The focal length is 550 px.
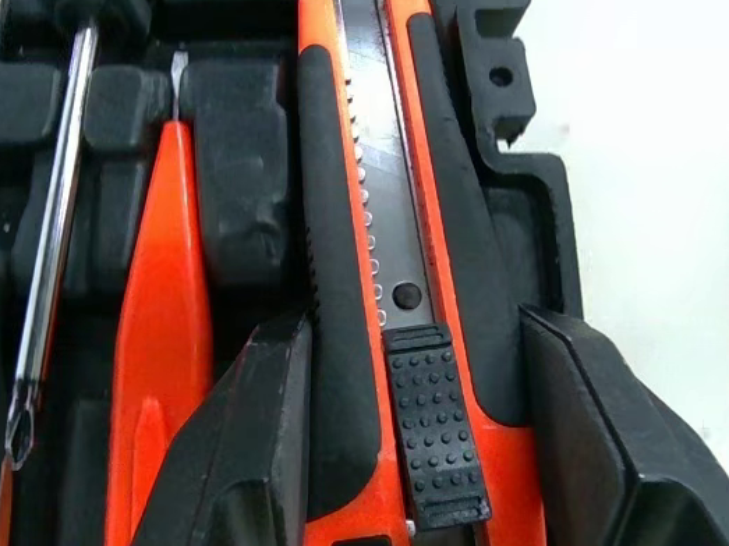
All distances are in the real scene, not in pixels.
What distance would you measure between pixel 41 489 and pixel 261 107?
7.7cm

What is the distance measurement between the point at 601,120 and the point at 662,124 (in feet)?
0.06

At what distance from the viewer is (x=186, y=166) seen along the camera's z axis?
0.10 metres

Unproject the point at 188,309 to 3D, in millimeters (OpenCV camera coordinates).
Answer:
(-29, 6, 92)

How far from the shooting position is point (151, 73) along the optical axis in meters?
0.11

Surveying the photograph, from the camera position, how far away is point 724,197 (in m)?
0.13

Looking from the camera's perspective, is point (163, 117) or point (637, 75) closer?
point (163, 117)

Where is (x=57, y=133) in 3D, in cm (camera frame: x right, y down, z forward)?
(-5.8, -2.6, 10.5)

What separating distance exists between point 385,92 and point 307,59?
17 mm

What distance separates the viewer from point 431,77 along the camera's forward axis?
0.359 ft

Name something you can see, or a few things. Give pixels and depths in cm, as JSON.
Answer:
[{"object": "utility knife", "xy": [404, 294], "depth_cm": 9.9}, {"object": "slim orange screwdriver", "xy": [162, 308], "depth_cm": 9.2}]

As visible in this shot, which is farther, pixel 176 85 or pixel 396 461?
pixel 176 85

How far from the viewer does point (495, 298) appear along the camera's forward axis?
0.314 feet

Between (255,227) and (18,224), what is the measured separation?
0.05 metres

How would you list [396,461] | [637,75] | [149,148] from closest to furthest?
[396,461]
[149,148]
[637,75]

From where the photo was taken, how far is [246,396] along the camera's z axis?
7.1cm

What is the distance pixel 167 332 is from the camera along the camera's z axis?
0.09m

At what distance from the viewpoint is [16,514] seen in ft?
0.29
